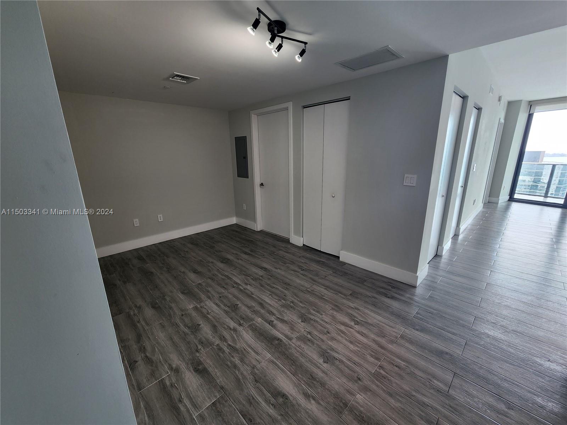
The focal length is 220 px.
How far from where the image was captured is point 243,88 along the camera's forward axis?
2.99 metres

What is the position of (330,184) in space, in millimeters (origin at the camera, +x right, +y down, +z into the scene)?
(687, -412, 3270)

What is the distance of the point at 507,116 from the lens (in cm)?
604

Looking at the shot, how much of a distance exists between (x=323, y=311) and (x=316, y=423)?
3.25 feet

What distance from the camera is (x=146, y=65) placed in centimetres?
219

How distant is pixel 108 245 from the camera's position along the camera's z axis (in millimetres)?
3537

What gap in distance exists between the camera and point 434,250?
11.0ft

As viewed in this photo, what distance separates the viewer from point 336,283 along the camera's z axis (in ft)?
8.98

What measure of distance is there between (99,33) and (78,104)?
2.08 meters

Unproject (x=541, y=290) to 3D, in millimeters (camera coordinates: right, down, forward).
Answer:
(2947, 892, 2549)

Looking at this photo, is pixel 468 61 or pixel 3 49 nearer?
pixel 3 49

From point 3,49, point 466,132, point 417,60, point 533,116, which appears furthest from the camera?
point 533,116

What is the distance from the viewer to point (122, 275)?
2.96 meters

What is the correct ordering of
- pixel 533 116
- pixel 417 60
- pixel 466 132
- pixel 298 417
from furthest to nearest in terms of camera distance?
1. pixel 533 116
2. pixel 466 132
3. pixel 417 60
4. pixel 298 417

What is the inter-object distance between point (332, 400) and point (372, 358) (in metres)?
0.48

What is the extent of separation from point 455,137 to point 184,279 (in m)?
4.03

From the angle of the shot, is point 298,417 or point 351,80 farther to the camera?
point 351,80

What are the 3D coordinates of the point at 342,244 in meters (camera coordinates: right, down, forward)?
(0.86, 0.47, 3.25)

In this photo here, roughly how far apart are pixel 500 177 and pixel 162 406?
8649 millimetres

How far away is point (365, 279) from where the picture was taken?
2795 mm

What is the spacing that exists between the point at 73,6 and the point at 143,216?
10.0ft

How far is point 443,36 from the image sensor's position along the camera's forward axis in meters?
1.73

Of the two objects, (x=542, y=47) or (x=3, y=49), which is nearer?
(x=3, y=49)
